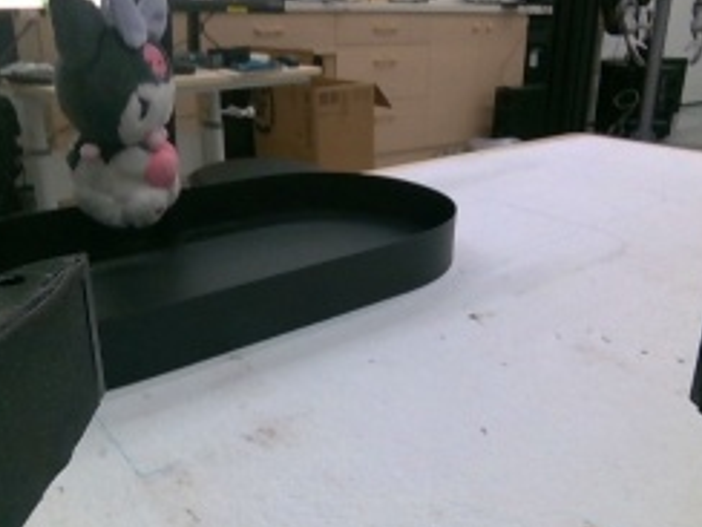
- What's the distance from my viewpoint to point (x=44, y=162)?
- About 167.1 centimeters from the camera.
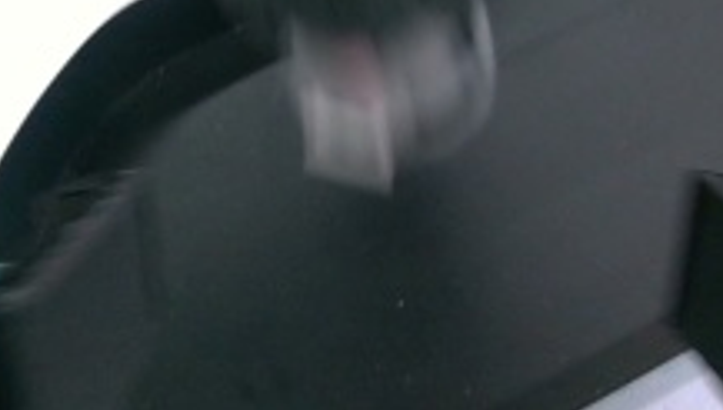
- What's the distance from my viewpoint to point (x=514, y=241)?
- About 19.5 centimeters from the camera.
